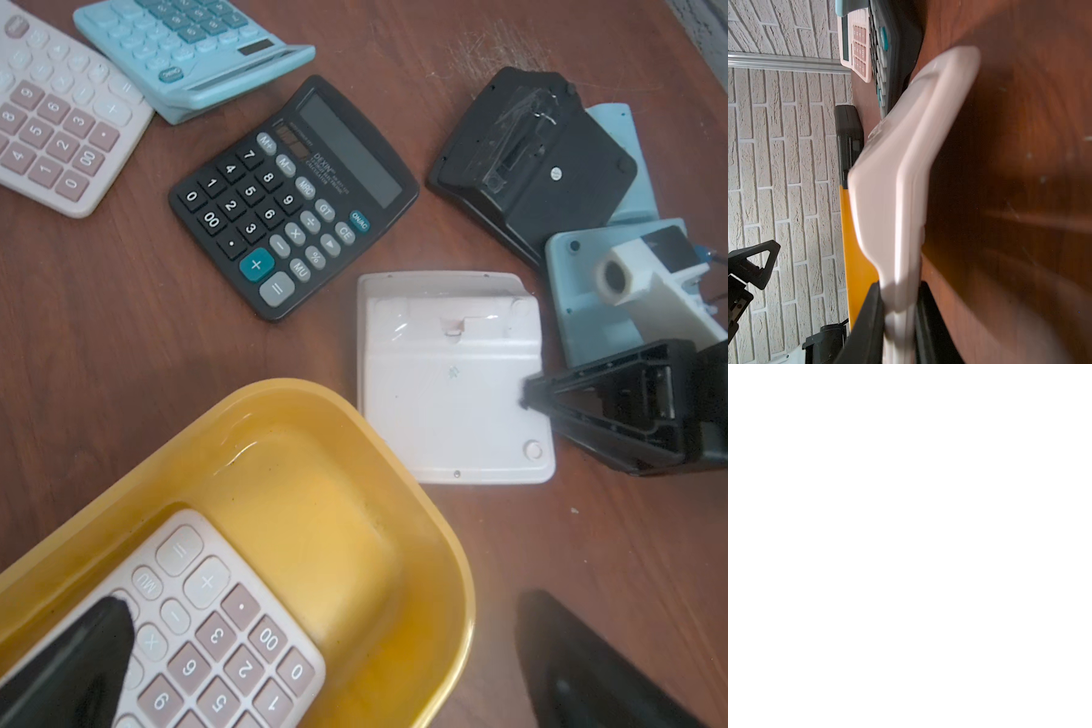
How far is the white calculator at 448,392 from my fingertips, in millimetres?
187 mm in a straight line.
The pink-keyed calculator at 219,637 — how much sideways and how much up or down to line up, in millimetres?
Shift it 54 mm to the left and 115 mm down.
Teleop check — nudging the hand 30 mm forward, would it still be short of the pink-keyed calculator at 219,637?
Yes
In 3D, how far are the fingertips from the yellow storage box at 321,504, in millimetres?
159 mm, roughly.
